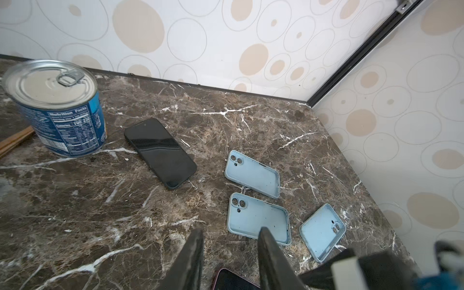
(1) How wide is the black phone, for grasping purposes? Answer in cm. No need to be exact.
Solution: 7
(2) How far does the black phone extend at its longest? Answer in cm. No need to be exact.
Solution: 15
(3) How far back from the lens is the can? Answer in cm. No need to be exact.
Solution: 19
